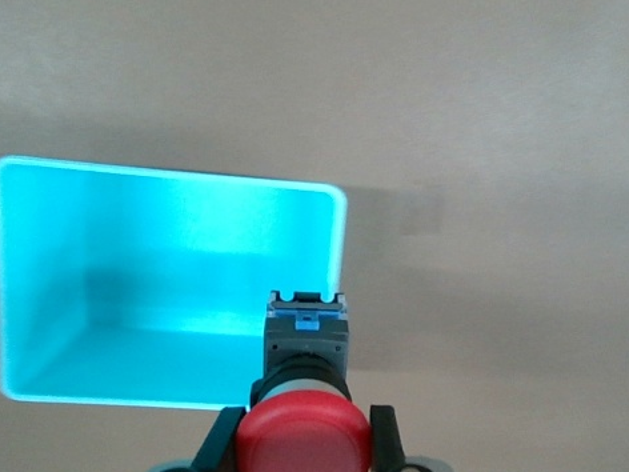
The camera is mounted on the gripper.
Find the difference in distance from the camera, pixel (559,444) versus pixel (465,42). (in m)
0.052
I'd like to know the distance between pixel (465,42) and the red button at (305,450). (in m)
0.230
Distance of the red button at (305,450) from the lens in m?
0.139
